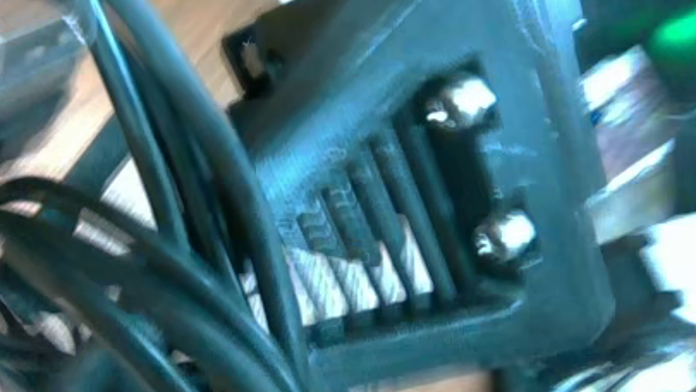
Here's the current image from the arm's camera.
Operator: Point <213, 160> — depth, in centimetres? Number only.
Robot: 7.0
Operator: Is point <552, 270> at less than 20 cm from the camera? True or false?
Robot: True.
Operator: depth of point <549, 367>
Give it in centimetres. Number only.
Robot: 47.8
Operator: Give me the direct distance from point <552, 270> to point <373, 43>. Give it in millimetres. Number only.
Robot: 48
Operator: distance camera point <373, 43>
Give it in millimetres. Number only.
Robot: 80
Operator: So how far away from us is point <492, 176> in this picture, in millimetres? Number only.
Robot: 88
